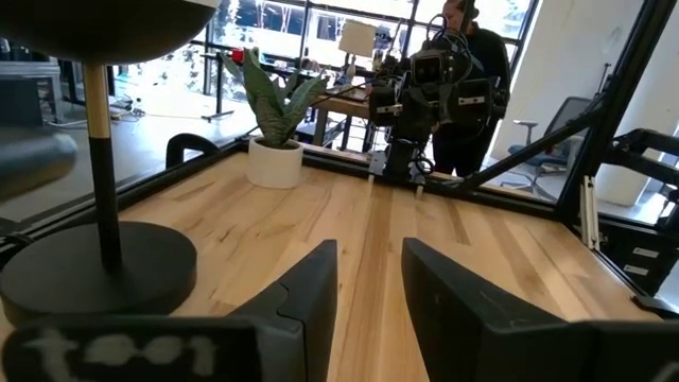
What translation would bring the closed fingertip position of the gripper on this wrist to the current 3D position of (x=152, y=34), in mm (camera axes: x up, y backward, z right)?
(125, -115, -135)

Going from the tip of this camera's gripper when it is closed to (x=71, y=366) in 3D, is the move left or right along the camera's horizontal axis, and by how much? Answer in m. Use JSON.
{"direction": "left", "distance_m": 0.038}

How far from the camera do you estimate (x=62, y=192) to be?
7.134ft

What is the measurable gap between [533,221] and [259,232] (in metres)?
0.563

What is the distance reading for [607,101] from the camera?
0.636 m

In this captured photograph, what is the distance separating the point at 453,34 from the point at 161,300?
0.592m

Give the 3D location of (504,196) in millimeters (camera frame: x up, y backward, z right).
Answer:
(-4, -776, 369)

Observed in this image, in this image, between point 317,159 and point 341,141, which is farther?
point 341,141

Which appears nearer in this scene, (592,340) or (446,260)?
(592,340)

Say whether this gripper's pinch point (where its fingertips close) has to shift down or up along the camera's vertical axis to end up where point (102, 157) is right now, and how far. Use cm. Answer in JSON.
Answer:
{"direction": "up", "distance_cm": 5.0}

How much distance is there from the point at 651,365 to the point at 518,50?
170.78 inches

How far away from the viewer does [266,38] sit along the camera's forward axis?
4.148m

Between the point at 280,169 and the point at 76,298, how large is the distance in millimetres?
384

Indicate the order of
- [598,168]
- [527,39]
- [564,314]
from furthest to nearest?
[527,39] → [598,168] → [564,314]

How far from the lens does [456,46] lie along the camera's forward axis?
0.582 m

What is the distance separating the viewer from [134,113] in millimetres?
3932

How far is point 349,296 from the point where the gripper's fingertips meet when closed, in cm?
28.8

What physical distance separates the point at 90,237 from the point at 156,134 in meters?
3.514

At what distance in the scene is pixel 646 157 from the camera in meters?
0.714

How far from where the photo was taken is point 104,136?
277 millimetres

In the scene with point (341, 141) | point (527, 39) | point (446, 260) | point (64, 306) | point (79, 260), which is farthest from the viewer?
point (527, 39)

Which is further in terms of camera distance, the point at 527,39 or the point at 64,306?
the point at 527,39

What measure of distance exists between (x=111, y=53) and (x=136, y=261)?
19.5 centimetres

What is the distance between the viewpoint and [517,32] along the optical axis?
11.848 ft

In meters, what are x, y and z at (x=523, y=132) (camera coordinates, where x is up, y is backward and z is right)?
(0.670, -3.635, 1.933)

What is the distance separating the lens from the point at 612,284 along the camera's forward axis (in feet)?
1.690

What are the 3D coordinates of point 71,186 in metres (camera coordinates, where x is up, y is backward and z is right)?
(0.060, -2.273, -1.808)
